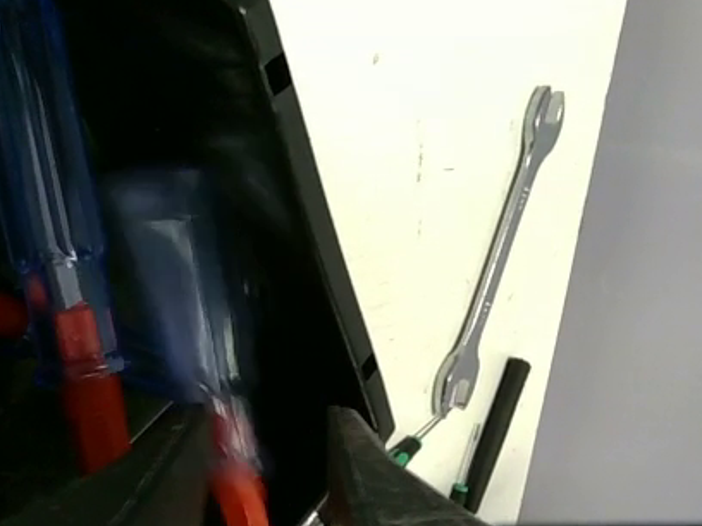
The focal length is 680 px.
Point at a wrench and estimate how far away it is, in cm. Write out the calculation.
Location: (453, 385)
Edges: (443, 416), (551, 92)
Apparent size = sqrt((551 - 443)^2 + (416 - 92)^2) = 342 px
Actual size ≈ 22.4 cm
Distance = focal length * actual size / apparent size = 680 * 22.4 / 342 = 44.5 cm
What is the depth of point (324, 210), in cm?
16.4
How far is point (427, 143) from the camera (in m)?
0.346
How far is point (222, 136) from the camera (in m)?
0.157
